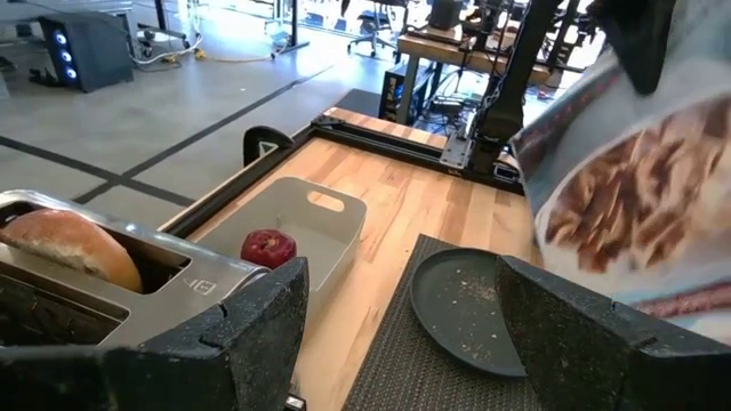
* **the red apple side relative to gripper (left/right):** Left
